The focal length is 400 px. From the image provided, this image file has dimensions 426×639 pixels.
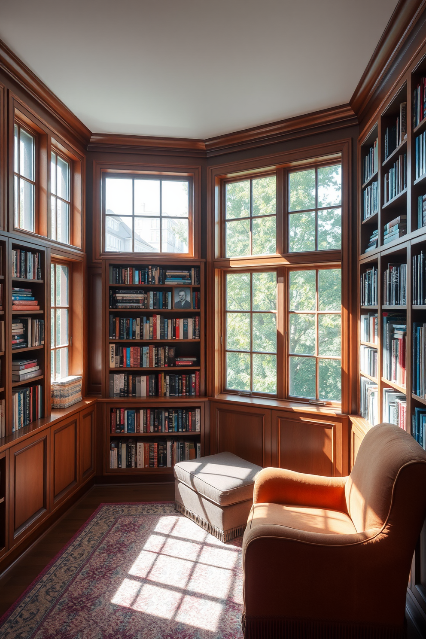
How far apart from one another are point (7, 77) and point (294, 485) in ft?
10.7

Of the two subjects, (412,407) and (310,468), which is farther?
(310,468)

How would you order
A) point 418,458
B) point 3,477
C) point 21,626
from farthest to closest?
point 3,477 → point 21,626 → point 418,458

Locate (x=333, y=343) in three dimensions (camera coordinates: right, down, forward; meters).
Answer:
(1.06, 0.21, 3.54)

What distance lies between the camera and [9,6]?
7.24 feet

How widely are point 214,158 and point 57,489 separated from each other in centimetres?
333

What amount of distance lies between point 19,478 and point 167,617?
1292 millimetres

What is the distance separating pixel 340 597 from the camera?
180 cm

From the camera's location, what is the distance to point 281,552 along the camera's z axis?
1.81 metres

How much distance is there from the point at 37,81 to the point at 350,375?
3.31 m

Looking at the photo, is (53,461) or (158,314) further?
(158,314)

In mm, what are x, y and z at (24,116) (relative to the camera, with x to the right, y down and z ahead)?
(-1373, -1476, 2926)

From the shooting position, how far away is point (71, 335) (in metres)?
3.87

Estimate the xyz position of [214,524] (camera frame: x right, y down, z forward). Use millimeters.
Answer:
(11, 1512, 2971)

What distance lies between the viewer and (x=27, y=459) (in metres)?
2.79

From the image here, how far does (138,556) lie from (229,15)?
3402mm

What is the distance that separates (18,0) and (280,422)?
3436 millimetres

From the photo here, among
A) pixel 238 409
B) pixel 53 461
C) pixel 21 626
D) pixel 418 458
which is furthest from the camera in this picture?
pixel 238 409

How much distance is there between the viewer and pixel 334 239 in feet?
11.6

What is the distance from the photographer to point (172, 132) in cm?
380

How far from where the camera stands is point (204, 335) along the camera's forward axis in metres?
4.00

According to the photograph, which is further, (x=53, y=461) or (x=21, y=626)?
(x=53, y=461)

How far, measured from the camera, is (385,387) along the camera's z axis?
2.76 metres
